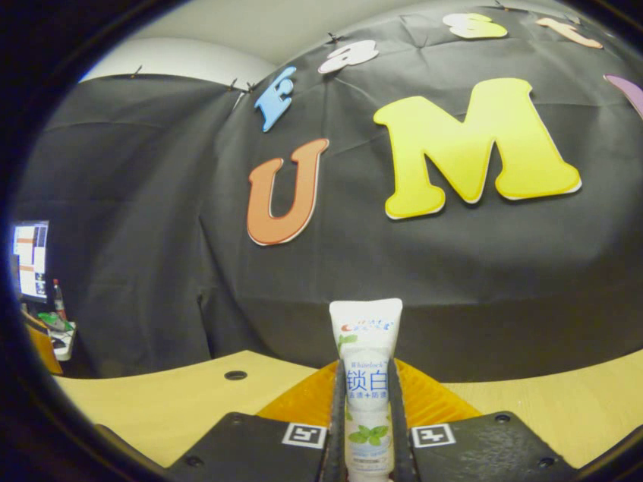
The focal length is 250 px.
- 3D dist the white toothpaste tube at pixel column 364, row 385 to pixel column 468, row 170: 14.6 inches
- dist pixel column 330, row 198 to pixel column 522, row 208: 13.9 inches
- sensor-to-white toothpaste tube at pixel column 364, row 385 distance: 4.2 inches
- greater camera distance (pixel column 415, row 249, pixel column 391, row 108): pixel column 391, row 108
